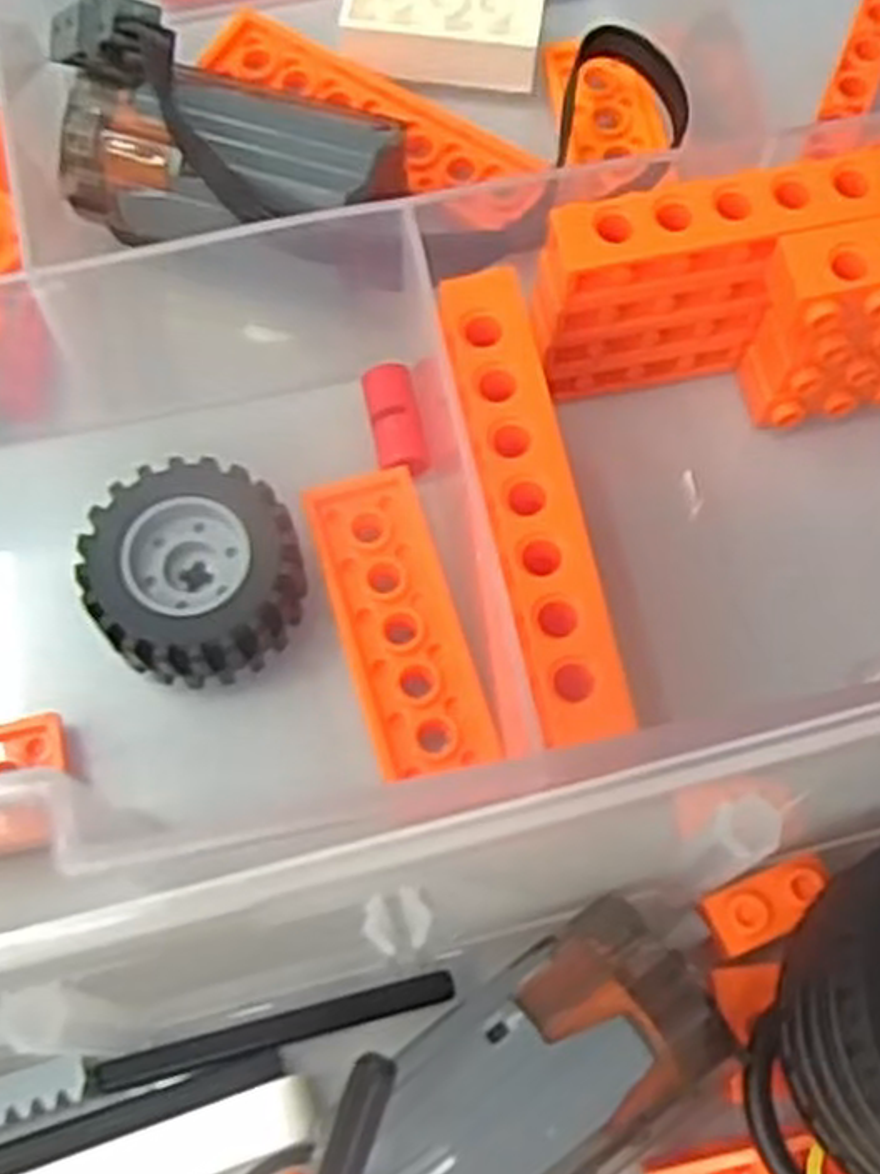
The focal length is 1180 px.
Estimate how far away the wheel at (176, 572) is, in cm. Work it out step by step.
Edges: (73, 572), (307, 572)
Physical size ≈ 3.3 cm
Size in the image = 307 - 73 = 234 px
Distance = focal length * physical size / size in the image = 1180 * 3.3 / 234 = 16.6 cm
